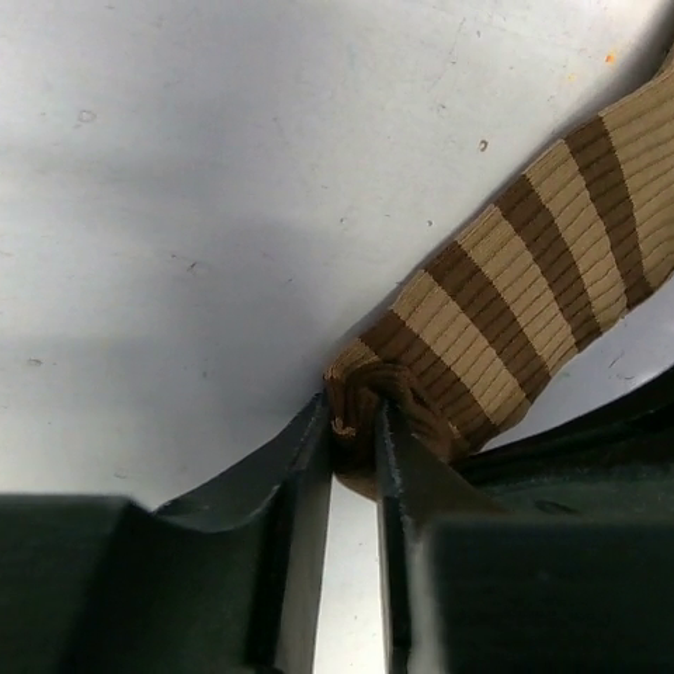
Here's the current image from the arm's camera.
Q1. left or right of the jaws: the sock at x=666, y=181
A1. My answer: right.

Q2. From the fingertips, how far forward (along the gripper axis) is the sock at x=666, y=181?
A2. The sock at x=666, y=181: 63 millimetres.

